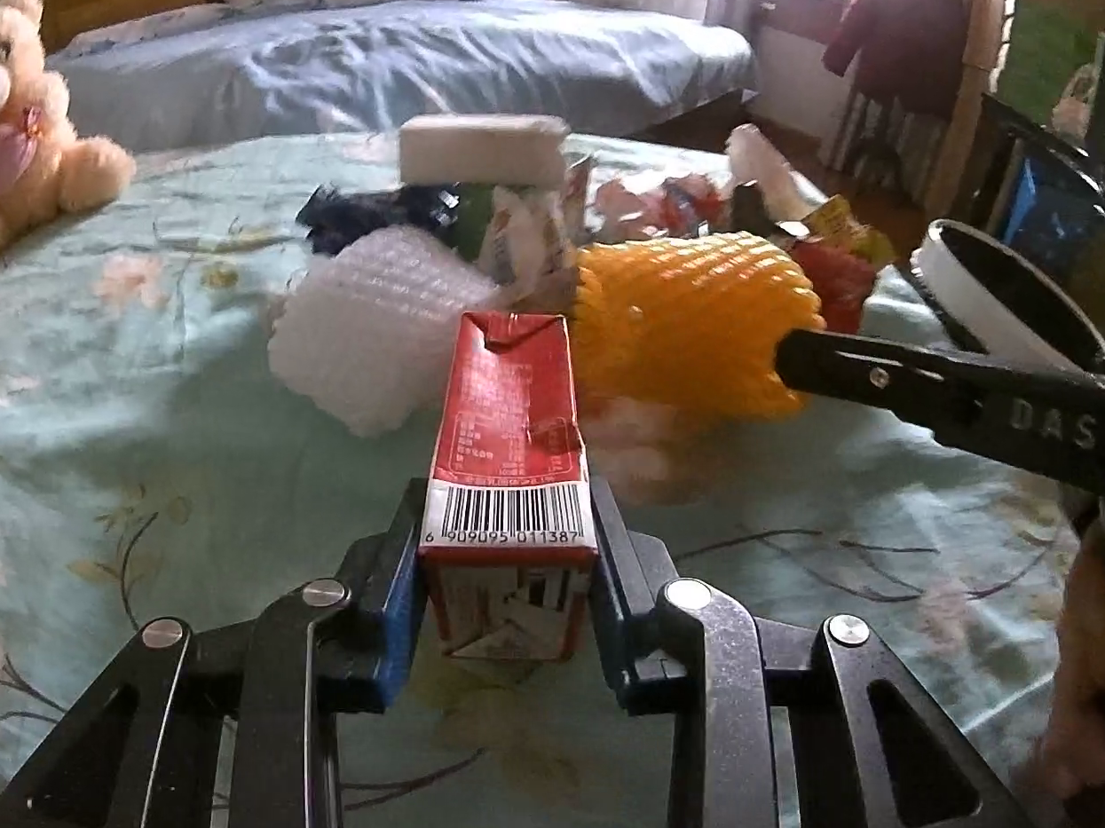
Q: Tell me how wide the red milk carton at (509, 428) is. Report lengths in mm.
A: 31mm
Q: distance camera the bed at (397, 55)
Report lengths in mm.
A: 577mm
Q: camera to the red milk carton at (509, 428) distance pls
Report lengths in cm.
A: 12.2cm
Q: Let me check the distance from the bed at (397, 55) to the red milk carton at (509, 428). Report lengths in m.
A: 0.602m
